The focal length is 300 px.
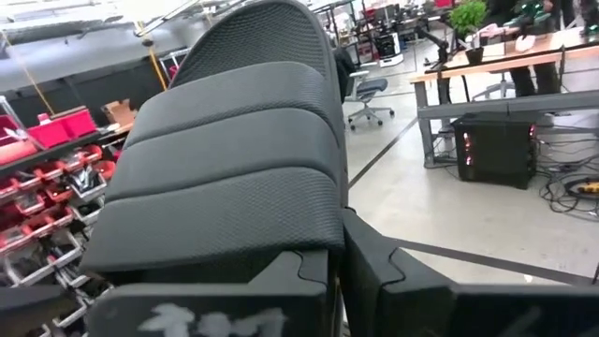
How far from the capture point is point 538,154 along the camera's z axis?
213.5 centimetres

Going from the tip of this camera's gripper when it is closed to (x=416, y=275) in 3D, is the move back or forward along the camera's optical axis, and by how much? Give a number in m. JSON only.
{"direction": "back", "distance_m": 0.048}

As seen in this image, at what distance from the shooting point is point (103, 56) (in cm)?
406.4

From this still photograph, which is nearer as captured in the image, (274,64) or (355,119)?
(274,64)

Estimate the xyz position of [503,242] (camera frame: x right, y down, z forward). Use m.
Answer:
(1.133, 0.400, 1.673)

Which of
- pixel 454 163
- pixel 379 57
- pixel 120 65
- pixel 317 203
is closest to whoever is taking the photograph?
pixel 317 203

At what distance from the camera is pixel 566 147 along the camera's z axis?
6.841 feet

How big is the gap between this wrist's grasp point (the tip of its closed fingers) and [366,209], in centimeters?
234.7

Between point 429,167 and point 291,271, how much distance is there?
9.278 feet

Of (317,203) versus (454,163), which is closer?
(317,203)

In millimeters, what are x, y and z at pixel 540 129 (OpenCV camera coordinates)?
(1658, -291, 2062)

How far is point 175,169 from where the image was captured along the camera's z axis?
0.361 feet

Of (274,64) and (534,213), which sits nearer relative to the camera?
(274,64)

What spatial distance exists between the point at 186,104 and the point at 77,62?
4.92 m

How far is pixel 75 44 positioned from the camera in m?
3.86

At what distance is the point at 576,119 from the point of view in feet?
6.76

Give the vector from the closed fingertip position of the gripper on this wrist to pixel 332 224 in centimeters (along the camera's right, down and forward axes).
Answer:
(-0.1, -0.3, -2.2)

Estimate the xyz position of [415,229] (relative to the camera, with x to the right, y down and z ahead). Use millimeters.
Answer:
(758, 388, 2001)

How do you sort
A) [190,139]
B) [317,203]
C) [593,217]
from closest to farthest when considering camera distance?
[317,203] → [190,139] → [593,217]

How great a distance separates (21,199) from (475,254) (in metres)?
2.49

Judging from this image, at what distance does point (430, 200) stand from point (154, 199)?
7.727 feet

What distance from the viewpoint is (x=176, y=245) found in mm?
99

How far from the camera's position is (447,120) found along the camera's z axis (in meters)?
2.55

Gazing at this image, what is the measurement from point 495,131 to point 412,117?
180.1cm

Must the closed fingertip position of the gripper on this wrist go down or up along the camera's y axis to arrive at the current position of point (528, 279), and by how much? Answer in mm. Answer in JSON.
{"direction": "down", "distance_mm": 502}

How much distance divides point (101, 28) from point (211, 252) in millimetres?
5135

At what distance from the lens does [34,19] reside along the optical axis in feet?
11.20
